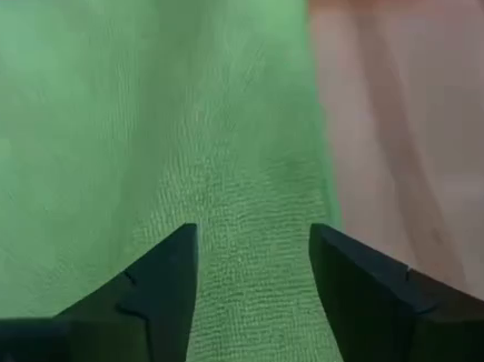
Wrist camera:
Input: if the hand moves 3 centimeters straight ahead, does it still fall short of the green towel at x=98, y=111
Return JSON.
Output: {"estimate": true}
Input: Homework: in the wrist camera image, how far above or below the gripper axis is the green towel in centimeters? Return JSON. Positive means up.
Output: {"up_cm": 2.9}
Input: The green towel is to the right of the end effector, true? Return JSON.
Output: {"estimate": false}
